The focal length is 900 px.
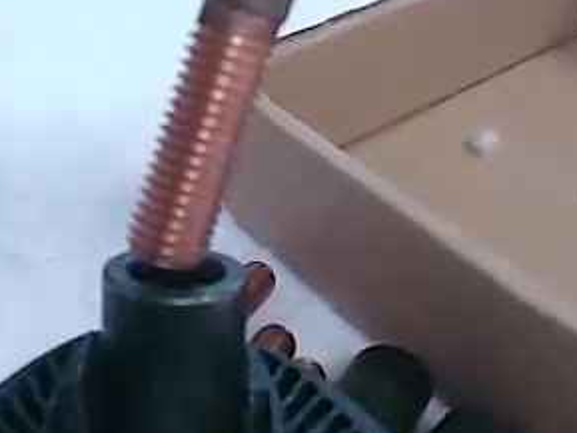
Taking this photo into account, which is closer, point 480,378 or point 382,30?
point 480,378

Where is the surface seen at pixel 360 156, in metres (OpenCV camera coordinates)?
(0.019, -0.016, 0.247)

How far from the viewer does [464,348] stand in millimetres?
177

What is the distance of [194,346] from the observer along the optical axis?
11.0 cm

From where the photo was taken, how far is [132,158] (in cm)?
25.4

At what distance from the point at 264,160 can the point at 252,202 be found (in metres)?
0.016

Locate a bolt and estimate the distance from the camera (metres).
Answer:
[204, 118], 0.106 metres

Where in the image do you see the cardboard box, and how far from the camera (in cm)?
(454,248), 16.7 cm

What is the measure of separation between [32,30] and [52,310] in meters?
0.136

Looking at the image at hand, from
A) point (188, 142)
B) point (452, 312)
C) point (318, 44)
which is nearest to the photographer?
point (188, 142)

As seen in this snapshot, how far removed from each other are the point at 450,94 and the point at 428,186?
0.042 m

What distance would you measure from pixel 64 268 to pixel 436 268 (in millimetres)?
96

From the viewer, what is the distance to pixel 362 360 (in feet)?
0.615

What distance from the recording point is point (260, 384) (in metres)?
0.119

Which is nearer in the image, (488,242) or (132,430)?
(132,430)

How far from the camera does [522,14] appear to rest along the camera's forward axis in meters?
0.267

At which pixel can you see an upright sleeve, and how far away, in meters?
(170, 428), 0.113 meters

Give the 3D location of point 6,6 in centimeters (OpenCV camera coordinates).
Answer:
(-10.2, -7.6, 32.1)

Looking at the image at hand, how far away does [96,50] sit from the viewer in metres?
0.298

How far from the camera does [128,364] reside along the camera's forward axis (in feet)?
0.365
